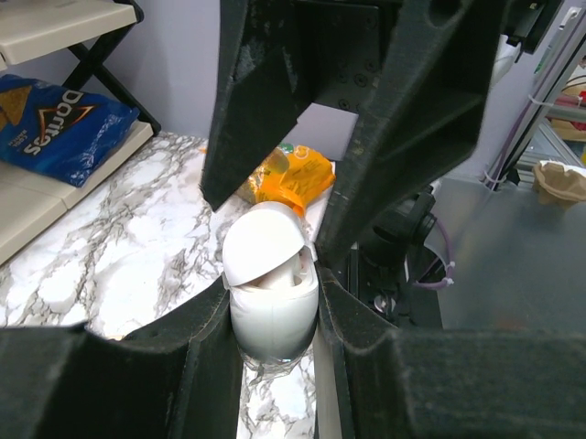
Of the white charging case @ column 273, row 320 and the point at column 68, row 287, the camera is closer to the white charging case @ column 273, row 320.
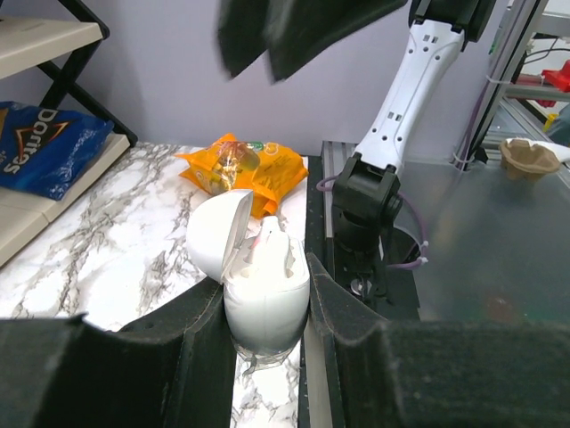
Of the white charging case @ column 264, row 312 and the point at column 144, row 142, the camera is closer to the white charging case @ column 264, row 312.
